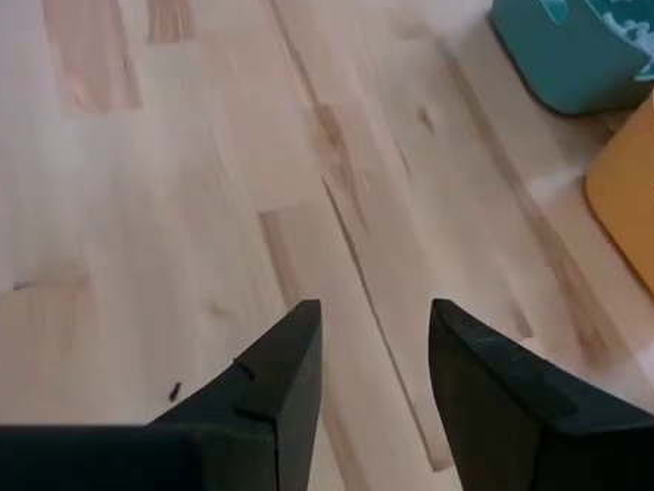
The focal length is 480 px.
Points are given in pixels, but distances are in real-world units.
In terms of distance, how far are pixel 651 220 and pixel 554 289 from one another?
66 mm

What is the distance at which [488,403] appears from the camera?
7.5cm

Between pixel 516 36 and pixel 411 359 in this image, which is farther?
pixel 516 36

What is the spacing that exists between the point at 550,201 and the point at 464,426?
0.265m

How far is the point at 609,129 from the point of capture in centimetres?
34.9

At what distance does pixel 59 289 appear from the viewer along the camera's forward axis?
0.229 m

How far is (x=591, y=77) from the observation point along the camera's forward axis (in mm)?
301

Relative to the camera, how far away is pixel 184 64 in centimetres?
29.8

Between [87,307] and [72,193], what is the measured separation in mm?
62

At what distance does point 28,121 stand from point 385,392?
23.8 centimetres

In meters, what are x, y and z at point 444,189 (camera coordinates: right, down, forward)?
(0.073, -0.035, 0.298)

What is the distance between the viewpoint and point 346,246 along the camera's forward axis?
26.9 cm

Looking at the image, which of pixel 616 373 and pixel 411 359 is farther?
pixel 616 373

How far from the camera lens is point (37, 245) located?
23.6cm

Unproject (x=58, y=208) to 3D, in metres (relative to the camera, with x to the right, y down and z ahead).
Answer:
(-0.136, -0.019, 0.245)

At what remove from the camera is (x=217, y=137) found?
281 millimetres

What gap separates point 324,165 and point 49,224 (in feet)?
0.490

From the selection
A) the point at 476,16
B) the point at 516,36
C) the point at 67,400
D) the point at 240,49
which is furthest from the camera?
the point at 476,16

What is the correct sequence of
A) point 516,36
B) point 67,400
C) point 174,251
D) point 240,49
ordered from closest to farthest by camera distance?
point 67,400, point 174,251, point 240,49, point 516,36

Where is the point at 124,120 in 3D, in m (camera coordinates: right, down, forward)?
(-0.114, -0.071, 0.274)

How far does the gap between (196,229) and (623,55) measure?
0.869 ft

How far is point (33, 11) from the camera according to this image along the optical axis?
29.2 centimetres

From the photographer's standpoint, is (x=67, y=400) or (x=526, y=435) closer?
(x=526, y=435)
